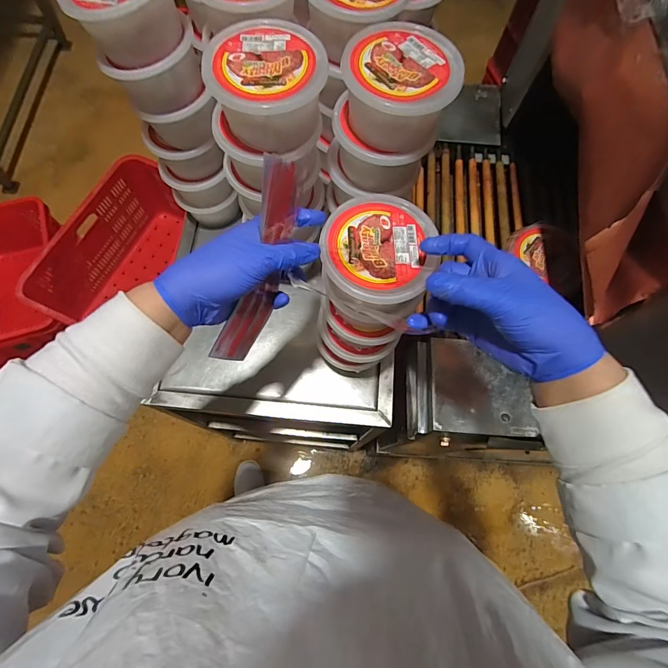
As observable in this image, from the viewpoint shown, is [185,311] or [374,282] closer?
[185,311]

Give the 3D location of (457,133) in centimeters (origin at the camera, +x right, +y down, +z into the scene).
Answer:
(23.5, -38.3, 74.3)

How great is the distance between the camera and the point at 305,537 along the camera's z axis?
222mm

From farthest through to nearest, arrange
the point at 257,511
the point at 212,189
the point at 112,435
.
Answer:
the point at 212,189
the point at 112,435
the point at 257,511

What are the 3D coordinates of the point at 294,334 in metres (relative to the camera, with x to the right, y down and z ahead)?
(-0.069, 0.000, 0.676)

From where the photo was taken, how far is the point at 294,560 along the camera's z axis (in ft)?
0.665

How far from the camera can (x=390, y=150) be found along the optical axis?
41.8cm

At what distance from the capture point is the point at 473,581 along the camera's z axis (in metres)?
0.209

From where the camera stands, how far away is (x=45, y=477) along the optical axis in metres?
0.275

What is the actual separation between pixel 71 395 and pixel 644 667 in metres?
0.405

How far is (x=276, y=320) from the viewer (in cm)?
67.8

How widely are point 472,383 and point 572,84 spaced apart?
1.307ft

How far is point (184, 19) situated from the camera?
462mm

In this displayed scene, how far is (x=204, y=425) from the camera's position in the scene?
92.8 cm

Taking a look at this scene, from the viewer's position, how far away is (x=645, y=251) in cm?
37.6

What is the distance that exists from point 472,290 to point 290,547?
0.675 feet

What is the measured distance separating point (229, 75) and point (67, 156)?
190.6 cm

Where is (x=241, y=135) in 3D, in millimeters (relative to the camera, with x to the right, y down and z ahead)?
(-99, -212, 417)

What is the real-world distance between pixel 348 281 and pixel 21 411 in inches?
10.70

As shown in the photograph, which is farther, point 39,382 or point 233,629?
point 39,382

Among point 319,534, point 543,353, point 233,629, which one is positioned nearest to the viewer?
point 233,629

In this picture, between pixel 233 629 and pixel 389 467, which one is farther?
pixel 389 467

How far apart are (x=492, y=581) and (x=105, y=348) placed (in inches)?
11.39
